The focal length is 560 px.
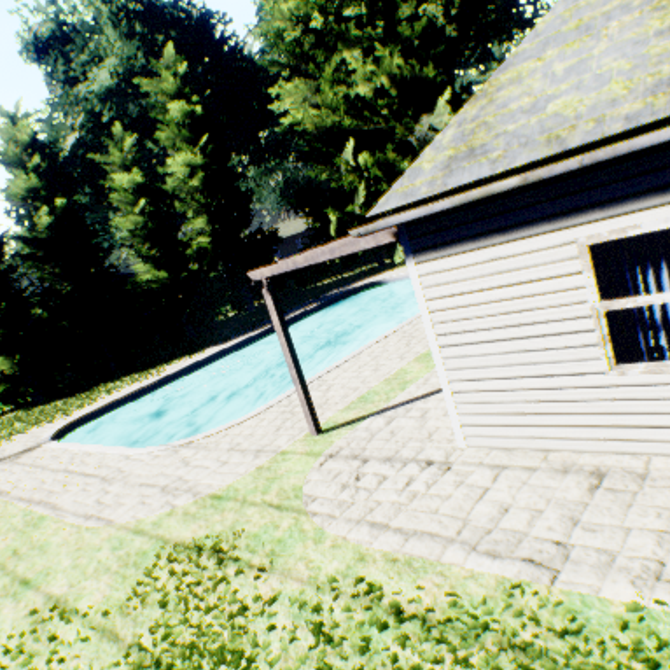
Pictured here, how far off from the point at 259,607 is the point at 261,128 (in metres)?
54.2

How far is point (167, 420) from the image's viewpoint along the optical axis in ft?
72.1

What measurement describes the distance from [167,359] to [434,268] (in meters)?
21.5

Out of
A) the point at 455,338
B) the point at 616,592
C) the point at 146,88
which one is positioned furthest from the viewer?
the point at 146,88

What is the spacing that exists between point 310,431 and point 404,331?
6982mm

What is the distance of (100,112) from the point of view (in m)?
37.6

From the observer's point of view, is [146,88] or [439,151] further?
[146,88]

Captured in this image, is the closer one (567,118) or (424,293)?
(567,118)

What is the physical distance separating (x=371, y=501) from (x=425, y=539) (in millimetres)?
1283

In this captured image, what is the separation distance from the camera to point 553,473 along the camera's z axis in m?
6.68

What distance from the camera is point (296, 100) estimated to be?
118ft

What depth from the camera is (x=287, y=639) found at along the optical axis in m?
5.13

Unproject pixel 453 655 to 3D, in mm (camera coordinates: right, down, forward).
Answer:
(924, 2524, 4374)

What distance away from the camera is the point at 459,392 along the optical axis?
305 inches

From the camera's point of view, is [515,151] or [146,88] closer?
[515,151]

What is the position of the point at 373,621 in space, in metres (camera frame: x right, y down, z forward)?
(0.34, 2.60, 4.99)

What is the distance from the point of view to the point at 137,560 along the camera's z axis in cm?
751

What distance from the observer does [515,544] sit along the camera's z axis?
18.3ft

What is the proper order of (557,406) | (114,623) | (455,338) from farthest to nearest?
1. (455,338)
2. (557,406)
3. (114,623)

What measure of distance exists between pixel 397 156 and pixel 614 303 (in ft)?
101

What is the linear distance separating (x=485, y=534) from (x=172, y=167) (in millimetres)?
32500

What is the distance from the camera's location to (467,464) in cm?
749

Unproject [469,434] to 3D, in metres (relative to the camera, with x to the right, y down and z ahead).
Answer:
(1.84, 1.40, 7.87)
